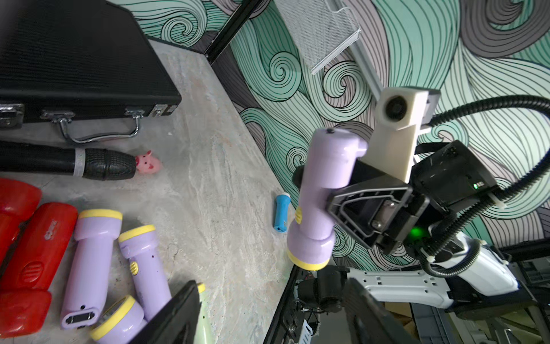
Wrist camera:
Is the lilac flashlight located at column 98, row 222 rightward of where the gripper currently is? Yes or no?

No.

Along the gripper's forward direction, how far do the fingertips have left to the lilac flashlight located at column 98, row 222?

Roughly 13.0 cm.

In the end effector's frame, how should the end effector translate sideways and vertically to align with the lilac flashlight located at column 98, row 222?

21.9 cm left, then 7.1 cm down.

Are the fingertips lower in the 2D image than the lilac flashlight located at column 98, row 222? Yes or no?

Yes.

